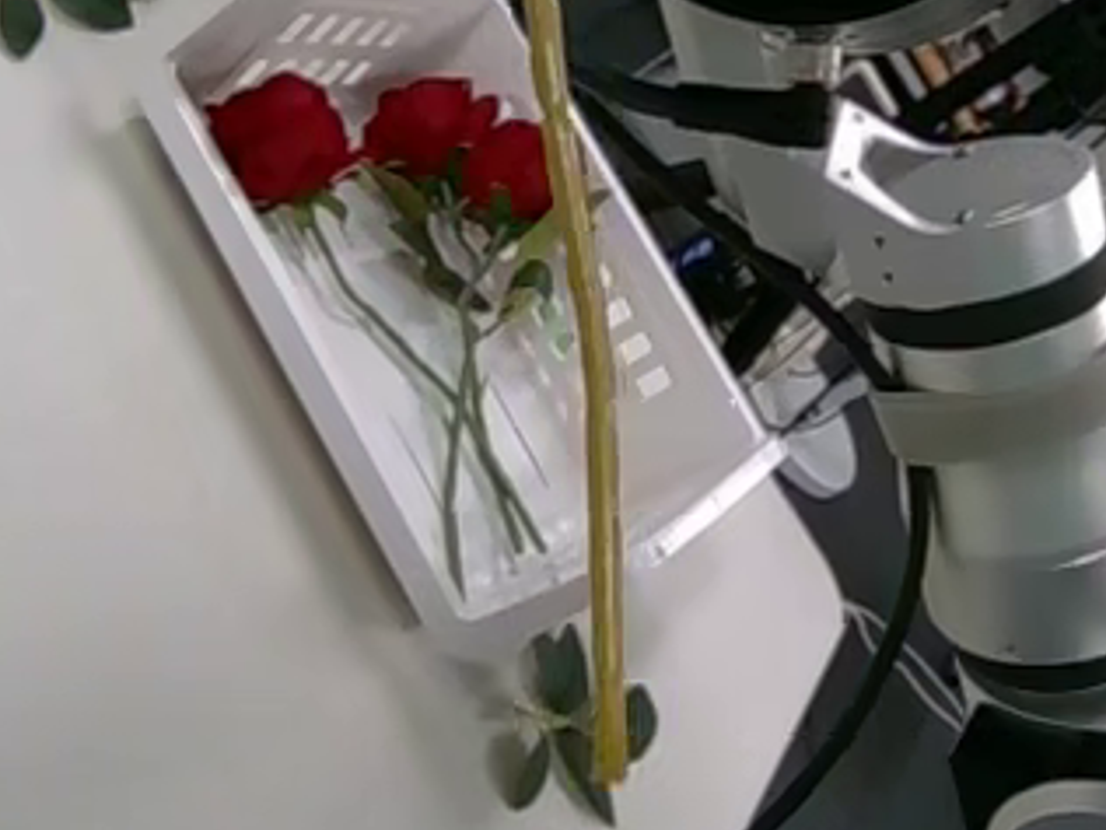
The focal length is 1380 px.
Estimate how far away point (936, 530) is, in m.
0.374
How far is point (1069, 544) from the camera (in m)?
0.355
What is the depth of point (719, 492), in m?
0.763
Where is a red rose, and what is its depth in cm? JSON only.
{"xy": [288, 134], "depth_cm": 71.3}
